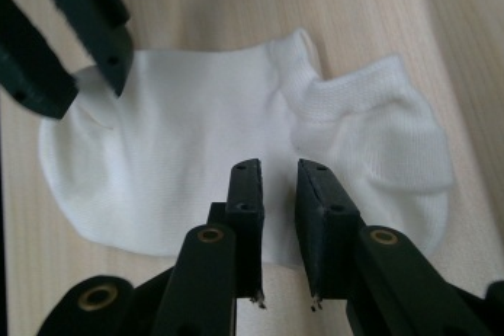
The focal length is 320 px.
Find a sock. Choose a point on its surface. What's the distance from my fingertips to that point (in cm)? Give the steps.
Where the fingertips would meet: at (271, 179), depth ≈ 11.2 cm
Sock: at (186, 176), depth ≈ 13.5 cm
Ahead = object depth − fingertip depth = 13.5 − 11.2 = 2.3 cm
Right of the fingertips ≈ -3.4 cm
Down from the fingertips ≈ 0.0 cm
Straight-line distance = √(ahead² + right² + down²) = √(2.3² + (-3.4)² + 0.0²) = 4.1 cm
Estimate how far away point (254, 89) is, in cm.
13.5
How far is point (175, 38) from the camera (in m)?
0.147
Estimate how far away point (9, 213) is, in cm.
15.1
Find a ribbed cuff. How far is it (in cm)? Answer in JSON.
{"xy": [360, 96], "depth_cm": 11.8}
